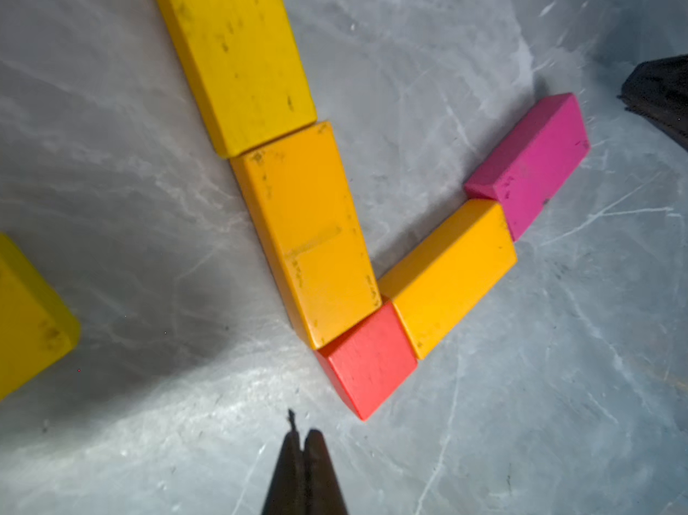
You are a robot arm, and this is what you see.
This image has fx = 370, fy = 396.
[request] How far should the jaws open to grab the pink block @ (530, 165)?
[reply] 0.034 m wide.
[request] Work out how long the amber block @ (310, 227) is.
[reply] around 0.061 m
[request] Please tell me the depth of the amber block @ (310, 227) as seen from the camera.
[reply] The amber block @ (310, 227) sits about 0.110 m away.
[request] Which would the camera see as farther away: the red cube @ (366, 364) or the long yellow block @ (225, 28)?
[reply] Farther: the red cube
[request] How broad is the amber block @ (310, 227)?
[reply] 0.031 m or so.
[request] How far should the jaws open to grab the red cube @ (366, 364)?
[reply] Somewhere near 0.031 m.
